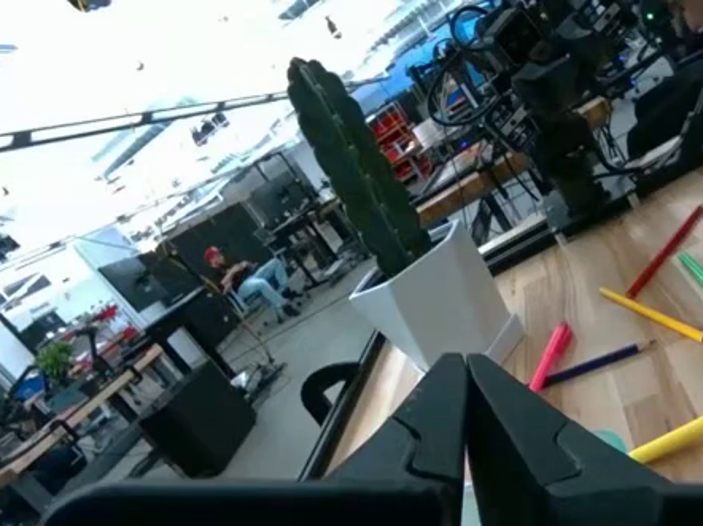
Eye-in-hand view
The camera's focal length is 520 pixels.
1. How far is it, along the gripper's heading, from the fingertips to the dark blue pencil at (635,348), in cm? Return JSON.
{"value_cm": 28.2}
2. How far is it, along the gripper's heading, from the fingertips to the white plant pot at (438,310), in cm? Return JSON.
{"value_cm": 38.7}
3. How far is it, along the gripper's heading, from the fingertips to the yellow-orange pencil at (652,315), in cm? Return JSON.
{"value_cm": 31.3}
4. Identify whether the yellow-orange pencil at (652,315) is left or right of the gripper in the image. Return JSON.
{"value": "right"}
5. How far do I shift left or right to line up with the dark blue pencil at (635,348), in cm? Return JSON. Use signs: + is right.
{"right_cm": 16.0}
